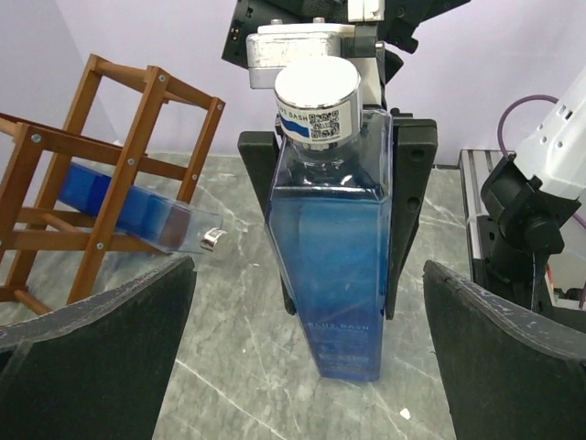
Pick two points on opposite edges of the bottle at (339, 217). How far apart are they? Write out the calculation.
Real span ≈ 5.5 cm
Endpoints: (265, 214), (389, 220)
Span in the image = √((389 − 265)² + (220 − 214)²) = 124 px
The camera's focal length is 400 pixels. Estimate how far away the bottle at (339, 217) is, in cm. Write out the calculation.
Depth = focal length × real span / span in the image = 400 × 5.5 / 124 = 17.7 cm
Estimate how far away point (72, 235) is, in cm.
43.4
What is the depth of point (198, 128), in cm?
79.1
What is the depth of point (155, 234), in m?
0.48
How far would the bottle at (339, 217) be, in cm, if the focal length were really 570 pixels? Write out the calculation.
Depth = focal length × real span / span in the image = 570 × 5.5 / 124 = 25.3 cm
